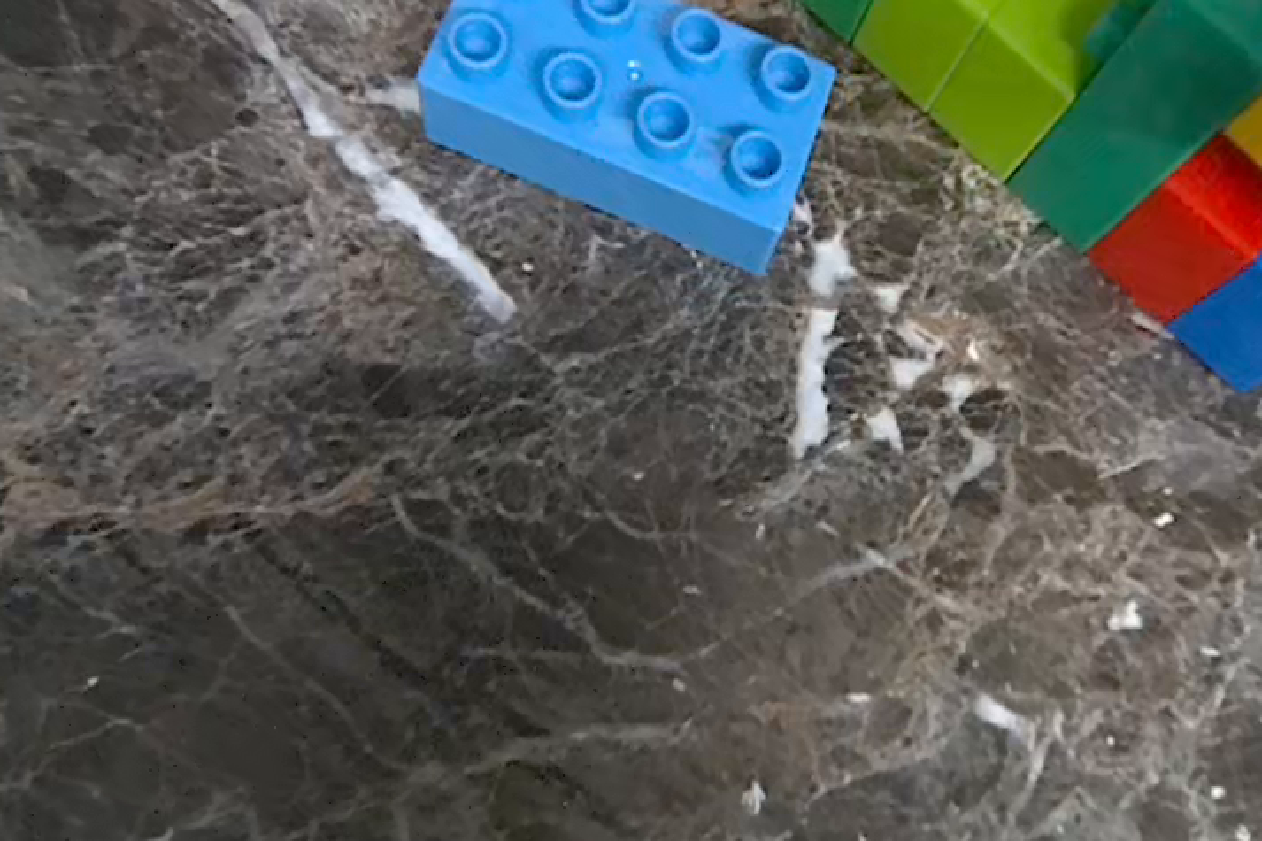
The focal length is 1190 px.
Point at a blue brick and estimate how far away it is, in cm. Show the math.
Position in the image: (590, 82)
Edges: (444, 22), (803, 176)
Size in the image = sqrt((803 - 444)**2 + (176 - 22)**2) = 391 px
True size ~ 6.2 cm
Distance = focal length * true size / size in the image = 1190 * 6.2 / 391 = 18.9 cm
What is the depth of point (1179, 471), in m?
0.218
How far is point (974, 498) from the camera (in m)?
0.209
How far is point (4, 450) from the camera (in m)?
0.182
